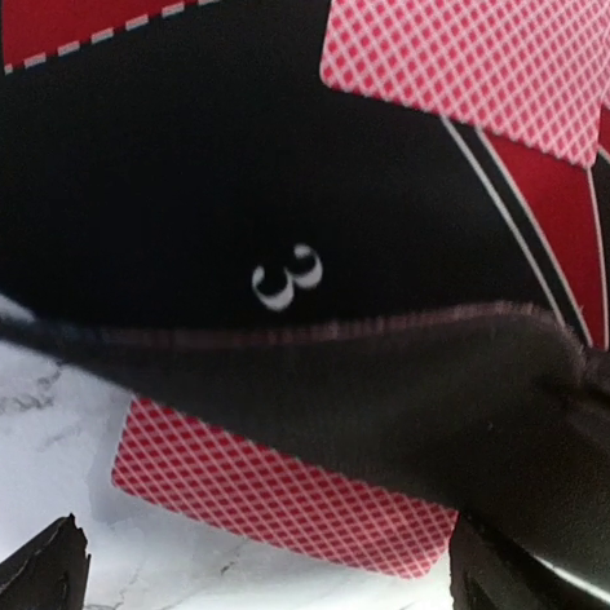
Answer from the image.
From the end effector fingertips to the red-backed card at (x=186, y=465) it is 3 centimeters.
